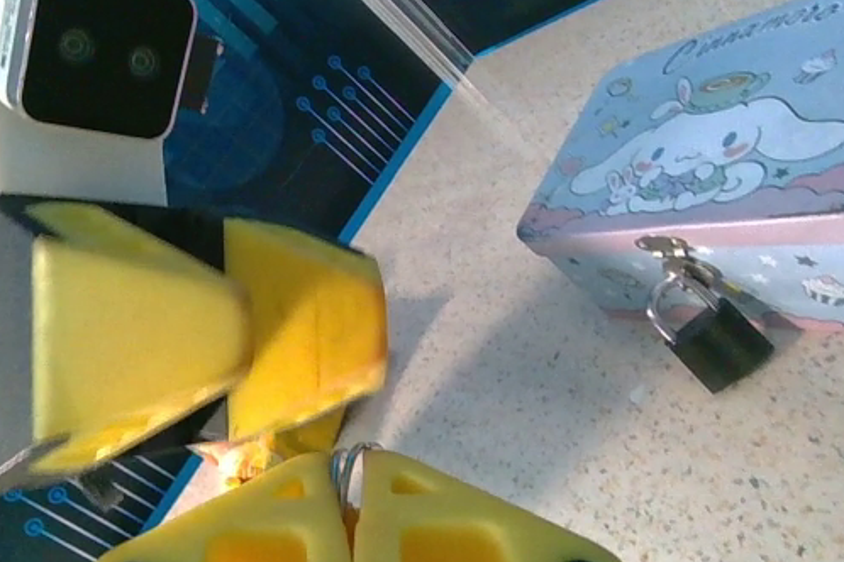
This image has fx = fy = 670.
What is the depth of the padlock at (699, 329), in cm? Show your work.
Physical size: about 3.0 cm
Edges: (675, 353), (729, 301)
Size in pixels = sqrt((729 - 675)^2 + (353 - 301)^2) = 75 px
Depth = focal length * physical size / size in pixels = 670 * 3.0 / 75 = 26.8 cm
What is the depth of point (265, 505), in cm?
7.6
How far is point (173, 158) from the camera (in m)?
0.754
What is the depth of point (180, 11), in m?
0.172
